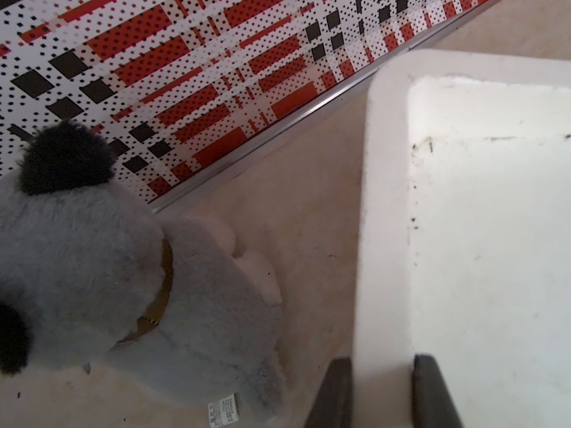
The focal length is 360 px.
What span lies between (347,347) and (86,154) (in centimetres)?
25.8

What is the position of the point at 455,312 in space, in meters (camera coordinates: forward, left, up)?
(0.115, -0.057, -0.031)

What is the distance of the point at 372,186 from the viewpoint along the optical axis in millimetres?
109

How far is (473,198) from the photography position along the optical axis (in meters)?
0.13

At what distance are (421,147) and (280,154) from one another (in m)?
0.34

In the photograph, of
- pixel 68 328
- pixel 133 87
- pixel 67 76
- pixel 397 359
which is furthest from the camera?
pixel 133 87

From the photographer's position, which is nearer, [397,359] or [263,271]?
[397,359]

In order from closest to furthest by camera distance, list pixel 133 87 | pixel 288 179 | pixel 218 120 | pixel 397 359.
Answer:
1. pixel 397 359
2. pixel 133 87
3. pixel 288 179
4. pixel 218 120

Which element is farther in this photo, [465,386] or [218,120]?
[218,120]

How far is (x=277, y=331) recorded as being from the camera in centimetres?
35.5

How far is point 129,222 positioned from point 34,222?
0.04 m

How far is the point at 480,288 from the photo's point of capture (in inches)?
4.61

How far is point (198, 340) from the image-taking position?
1.014 feet

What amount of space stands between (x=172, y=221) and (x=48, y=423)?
23.6 cm

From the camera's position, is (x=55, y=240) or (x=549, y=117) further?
(x=55, y=240)

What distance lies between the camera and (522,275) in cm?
11.7

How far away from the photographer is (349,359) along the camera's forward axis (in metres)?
0.10

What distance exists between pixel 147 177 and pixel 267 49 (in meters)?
0.21

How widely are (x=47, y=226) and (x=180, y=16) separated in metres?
0.23

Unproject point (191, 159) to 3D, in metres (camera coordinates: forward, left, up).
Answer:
(0.524, 0.117, 0.070)

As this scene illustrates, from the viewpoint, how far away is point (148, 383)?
1.077ft

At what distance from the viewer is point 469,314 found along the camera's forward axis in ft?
0.38

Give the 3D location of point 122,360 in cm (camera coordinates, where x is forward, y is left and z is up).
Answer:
(31.0, 11.0, -9.5)
